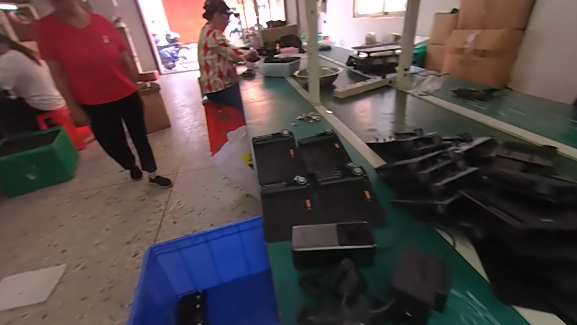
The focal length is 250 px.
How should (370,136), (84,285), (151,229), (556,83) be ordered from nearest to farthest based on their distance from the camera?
(370,136) → (84,285) → (151,229) → (556,83)

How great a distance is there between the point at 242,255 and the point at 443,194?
97.7 cm

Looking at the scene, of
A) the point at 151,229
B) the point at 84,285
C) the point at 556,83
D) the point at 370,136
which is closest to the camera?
the point at 370,136

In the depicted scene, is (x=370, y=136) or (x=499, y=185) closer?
(x=499, y=185)

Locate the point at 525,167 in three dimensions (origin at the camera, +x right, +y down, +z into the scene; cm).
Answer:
(52.9, 1.1, 56.4)

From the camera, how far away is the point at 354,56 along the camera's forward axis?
1696mm

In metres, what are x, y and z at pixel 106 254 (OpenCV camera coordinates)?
(-1.115, 0.563, 1.549)

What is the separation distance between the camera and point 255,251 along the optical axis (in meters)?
1.22

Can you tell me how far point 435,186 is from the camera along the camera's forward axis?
0.47 m

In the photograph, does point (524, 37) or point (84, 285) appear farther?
point (524, 37)

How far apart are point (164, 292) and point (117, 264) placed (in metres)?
0.61

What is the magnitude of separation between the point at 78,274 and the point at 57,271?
0.14 meters

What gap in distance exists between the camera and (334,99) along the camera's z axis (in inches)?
50.43

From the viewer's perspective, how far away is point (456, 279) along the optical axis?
1.186ft

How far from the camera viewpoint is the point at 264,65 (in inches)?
75.01

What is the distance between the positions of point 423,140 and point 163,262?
42.85 inches

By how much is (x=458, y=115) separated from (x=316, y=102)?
58.1cm

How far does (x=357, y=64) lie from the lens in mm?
1636

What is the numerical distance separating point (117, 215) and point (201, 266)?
1219 mm

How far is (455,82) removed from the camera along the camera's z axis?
1.25 meters

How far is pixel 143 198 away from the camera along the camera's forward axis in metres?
2.11

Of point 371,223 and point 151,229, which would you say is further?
point 151,229

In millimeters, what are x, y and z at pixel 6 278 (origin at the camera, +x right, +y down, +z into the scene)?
(-1604, 658, 1433)
